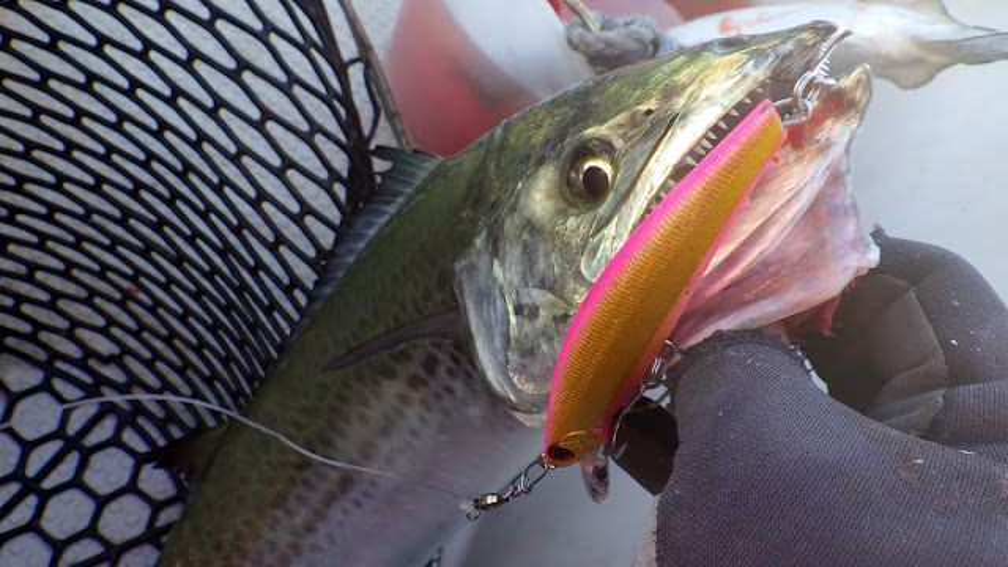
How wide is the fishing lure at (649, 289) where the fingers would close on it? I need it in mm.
Looks like 19 mm.

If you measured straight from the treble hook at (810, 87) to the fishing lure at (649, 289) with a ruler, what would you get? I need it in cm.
roughly 6.0 cm

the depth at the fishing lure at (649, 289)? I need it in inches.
Roughly 8.8 in from the viewpoint.

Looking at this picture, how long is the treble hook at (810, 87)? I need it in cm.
Roughly 2.6 cm.

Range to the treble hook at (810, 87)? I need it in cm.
That's 23.2 cm.

